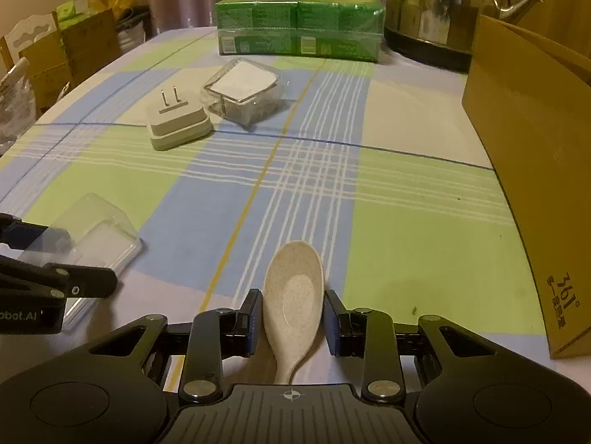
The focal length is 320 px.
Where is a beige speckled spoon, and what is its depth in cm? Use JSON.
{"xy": [294, 293], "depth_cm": 14.4}
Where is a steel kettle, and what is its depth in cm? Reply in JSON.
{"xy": [444, 13], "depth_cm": 38.7}
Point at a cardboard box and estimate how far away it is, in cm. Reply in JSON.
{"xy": [552, 191], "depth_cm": 15.6}
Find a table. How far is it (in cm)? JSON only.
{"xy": [418, 200], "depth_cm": 22.7}
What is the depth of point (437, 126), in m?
0.31
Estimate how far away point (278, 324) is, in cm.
13.8
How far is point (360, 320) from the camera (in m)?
0.10
